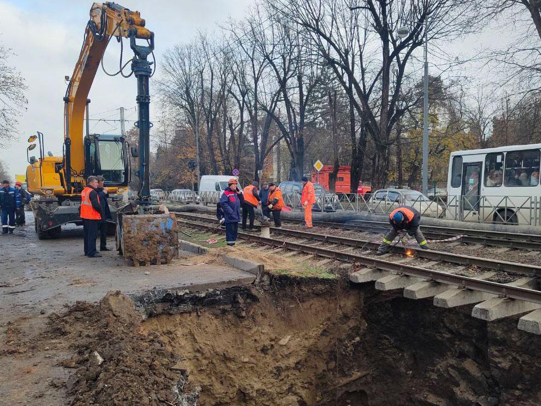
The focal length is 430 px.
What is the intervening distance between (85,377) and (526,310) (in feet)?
15.5

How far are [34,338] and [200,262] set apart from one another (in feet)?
12.2

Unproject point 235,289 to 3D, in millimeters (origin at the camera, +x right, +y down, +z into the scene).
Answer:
(-487, 1219, 6095)

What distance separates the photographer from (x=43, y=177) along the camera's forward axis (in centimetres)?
1278

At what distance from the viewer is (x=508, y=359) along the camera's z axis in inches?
220

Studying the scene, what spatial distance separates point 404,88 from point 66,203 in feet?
63.2

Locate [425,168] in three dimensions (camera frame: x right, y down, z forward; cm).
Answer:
(641, -142, 1768)

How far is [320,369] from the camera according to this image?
22.4ft

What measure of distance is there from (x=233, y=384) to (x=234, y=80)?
30946 mm

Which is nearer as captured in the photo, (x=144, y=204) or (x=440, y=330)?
(x=440, y=330)

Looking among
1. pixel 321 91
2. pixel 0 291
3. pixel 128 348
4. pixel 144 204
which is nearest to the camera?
pixel 128 348

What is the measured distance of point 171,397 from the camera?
343 centimetres

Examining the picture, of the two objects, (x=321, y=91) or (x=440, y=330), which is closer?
(x=440, y=330)

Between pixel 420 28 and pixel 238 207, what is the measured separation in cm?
1440

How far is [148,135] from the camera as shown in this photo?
30.1ft

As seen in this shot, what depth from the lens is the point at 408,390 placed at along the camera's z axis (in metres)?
6.68

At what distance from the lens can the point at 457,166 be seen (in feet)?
49.4

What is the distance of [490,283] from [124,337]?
4408mm

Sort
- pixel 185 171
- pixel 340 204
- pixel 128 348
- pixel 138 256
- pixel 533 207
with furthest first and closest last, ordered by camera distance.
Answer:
pixel 185 171
pixel 340 204
pixel 533 207
pixel 138 256
pixel 128 348

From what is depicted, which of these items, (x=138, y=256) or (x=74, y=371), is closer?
(x=74, y=371)

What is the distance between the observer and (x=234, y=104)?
3933 centimetres

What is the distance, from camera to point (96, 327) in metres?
4.44

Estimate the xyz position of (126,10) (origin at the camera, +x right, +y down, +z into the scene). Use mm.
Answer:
(-3133, -4194, 9485)
